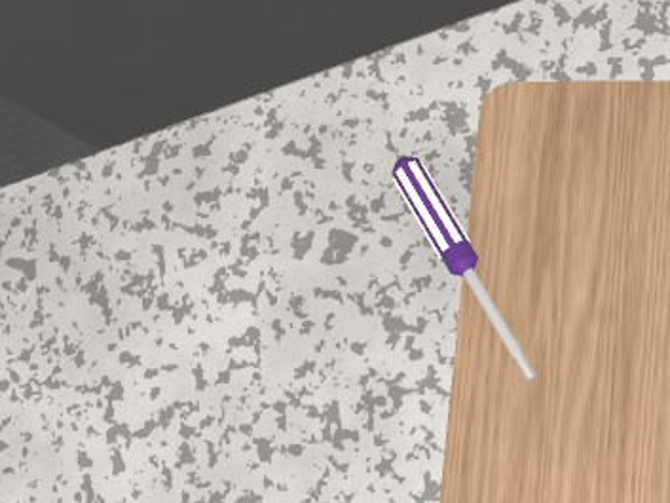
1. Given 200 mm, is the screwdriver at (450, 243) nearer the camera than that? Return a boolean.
false
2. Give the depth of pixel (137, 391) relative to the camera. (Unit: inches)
18.9 in
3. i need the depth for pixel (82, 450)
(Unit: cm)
48.2 cm
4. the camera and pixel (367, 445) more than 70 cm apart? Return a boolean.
false
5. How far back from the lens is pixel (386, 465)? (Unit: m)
0.431 m
